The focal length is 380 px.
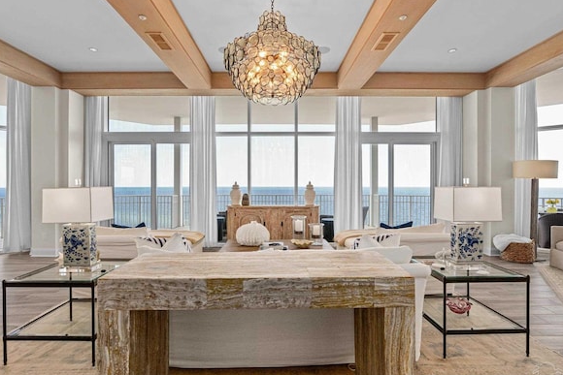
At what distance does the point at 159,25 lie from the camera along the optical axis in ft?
12.5

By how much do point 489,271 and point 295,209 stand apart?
3.84m

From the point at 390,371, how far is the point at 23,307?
361 centimetres

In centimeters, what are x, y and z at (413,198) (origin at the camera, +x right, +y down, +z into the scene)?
(275, 22, 790)

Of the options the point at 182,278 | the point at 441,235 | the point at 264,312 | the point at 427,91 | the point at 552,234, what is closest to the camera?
the point at 182,278

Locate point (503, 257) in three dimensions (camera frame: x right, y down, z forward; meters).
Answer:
(3.51, 1.11, 5.99)

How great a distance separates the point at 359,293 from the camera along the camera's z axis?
5.07 feet

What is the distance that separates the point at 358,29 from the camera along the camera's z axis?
453 centimetres

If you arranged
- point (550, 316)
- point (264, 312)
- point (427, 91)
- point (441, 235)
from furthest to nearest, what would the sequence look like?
point (427, 91)
point (441, 235)
point (550, 316)
point (264, 312)

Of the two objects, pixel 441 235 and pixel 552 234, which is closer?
pixel 441 235

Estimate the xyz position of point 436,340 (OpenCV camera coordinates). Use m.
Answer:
(1.19, 1.18, 2.91)

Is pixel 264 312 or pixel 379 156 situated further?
pixel 379 156

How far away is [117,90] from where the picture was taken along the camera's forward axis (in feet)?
20.9

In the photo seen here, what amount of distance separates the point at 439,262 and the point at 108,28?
4.40 m

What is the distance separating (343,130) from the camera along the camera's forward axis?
725cm

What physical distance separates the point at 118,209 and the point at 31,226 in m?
1.62

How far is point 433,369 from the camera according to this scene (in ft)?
8.07

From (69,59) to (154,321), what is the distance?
16.6 ft

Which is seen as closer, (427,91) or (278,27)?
(278,27)

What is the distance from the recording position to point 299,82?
12.1ft

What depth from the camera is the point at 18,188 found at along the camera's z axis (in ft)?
21.7

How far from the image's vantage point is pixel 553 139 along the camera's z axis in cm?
719

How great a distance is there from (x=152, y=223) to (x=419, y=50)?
569 cm
